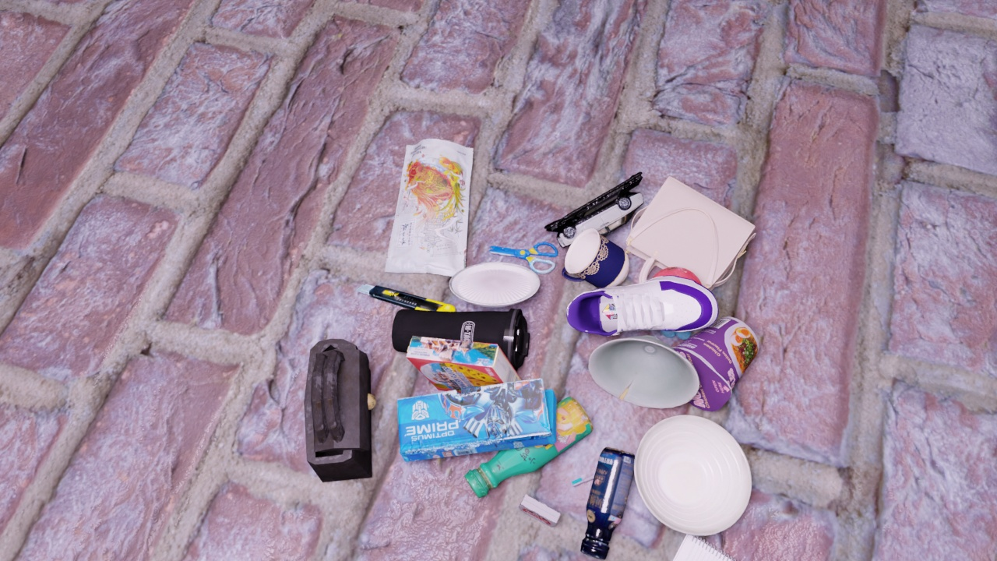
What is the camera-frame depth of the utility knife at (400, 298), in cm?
126.7
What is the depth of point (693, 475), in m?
1.054
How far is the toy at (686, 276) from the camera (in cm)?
118.9
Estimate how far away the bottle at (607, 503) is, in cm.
106.9
